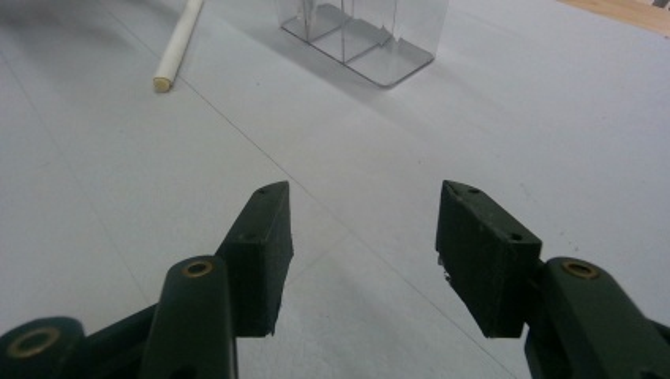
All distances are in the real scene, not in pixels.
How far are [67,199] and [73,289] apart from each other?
59mm

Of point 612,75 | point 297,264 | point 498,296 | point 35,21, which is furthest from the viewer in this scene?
point 35,21

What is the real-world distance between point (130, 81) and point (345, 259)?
21.5 cm

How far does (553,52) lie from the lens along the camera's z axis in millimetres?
260

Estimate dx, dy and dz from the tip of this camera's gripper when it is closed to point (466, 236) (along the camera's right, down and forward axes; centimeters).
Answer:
(2.4, 0.5, -2.7)

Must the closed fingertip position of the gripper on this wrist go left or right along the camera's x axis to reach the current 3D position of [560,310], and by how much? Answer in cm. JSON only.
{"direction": "right", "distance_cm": 3.1}

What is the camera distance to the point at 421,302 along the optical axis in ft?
0.499

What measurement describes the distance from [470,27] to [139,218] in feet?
0.929

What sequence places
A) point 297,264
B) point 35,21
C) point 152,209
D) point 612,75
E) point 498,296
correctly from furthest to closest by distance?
point 35,21
point 612,75
point 152,209
point 297,264
point 498,296

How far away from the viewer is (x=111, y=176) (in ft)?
0.659

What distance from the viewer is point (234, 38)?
0.285 metres

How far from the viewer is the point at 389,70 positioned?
23.9cm

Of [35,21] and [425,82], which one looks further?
[35,21]

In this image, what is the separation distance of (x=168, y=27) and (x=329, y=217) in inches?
9.67

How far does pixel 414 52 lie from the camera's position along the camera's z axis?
0.239m

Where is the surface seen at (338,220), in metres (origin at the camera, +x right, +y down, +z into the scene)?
(0.002, 0.016, 0.178)

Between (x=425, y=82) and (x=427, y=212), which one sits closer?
(x=427, y=212)

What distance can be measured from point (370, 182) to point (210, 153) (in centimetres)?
9.8

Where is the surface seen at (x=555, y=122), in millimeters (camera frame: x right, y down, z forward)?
(140, -42, 216)

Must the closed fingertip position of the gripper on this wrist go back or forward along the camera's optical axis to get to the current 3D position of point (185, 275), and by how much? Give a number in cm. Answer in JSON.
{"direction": "back", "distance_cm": 4.7}

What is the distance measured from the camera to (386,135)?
21.3 cm

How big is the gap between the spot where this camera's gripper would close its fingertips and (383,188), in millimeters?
79

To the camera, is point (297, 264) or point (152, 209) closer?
point (297, 264)

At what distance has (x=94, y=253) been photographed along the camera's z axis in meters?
0.171

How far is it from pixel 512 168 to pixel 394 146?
68 mm

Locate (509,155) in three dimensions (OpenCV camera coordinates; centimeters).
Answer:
(10.3, -2.0, 20.1)

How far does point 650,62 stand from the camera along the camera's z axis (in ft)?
0.818
